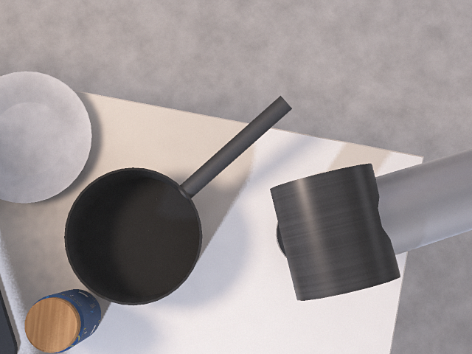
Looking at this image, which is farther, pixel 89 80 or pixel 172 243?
pixel 89 80

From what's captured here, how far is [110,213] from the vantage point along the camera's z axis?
107.7cm

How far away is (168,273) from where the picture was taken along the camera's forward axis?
1.070m

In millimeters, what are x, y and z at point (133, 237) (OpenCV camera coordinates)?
(-139, 82, 1074)

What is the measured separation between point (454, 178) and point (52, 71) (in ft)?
4.753

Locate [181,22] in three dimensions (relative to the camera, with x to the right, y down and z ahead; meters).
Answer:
(-0.126, -0.359, 1.850)

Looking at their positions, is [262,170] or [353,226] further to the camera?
[262,170]

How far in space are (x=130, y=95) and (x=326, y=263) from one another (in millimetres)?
1394

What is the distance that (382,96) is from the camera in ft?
6.037

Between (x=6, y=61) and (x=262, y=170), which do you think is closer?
(x=262, y=170)

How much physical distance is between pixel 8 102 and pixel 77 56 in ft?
2.550

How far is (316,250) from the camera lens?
0.497 metres

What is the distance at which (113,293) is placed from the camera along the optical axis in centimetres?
103.3

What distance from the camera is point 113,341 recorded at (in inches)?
41.95

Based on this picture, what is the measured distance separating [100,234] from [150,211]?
0.073 m

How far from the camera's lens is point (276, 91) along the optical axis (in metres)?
1.838

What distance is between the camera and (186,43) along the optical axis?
6.057 ft

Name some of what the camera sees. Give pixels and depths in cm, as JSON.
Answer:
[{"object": "jar", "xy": [62, 320], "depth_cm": 91.6}]
